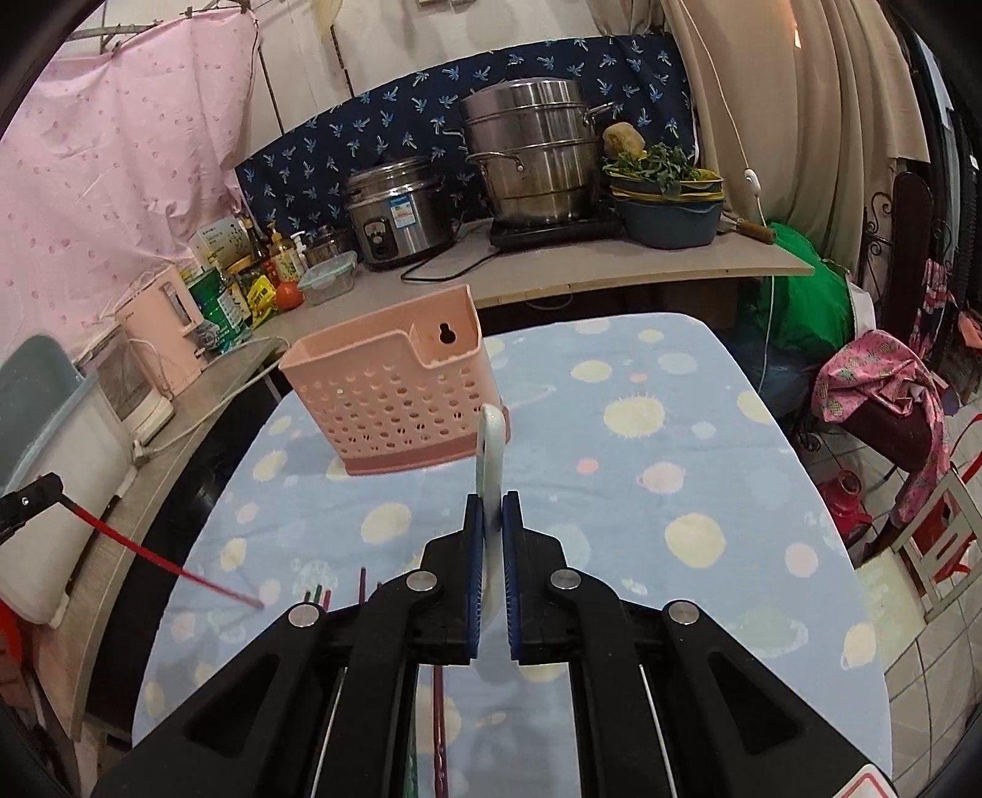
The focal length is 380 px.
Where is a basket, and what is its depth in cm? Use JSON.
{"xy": [397, 383], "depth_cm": 31.9}
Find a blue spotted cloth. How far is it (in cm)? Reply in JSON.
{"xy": [645, 453], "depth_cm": 31.8}
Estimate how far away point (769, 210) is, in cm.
80.5
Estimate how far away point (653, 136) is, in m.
0.759
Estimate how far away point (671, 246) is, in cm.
61.8
